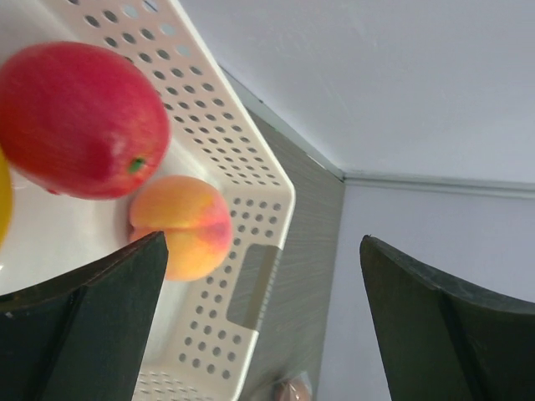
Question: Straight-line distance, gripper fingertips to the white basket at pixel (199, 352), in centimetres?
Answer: 19.4

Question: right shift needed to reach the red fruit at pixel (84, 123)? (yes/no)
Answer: No.

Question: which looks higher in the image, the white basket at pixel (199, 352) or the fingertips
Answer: The fingertips.

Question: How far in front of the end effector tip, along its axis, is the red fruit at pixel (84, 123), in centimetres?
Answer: 2.9

